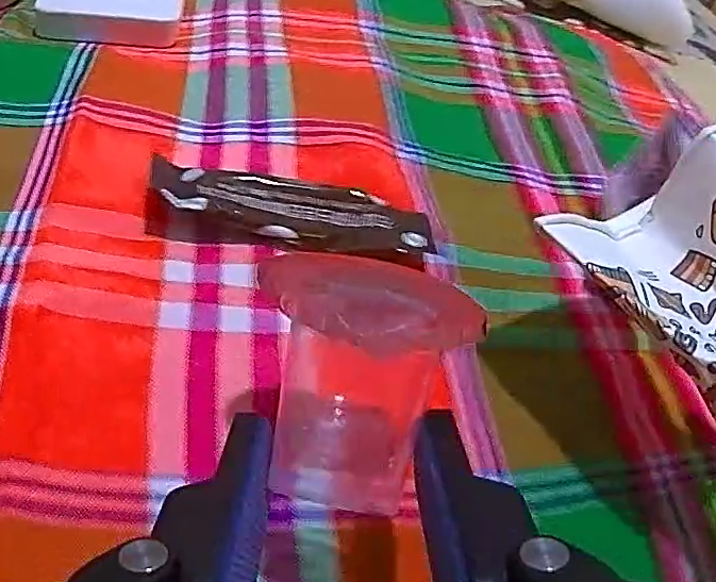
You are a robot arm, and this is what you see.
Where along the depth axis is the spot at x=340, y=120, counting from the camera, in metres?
That's 0.252 m.
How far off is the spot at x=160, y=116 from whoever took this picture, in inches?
Its depth is about 9.0 in.
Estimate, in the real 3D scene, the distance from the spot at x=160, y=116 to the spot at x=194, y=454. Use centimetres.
13.3 cm or so.
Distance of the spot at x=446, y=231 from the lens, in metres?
0.230 m from the camera.
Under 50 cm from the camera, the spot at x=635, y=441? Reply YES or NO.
YES
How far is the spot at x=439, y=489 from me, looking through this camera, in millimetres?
Close to 97 mm.
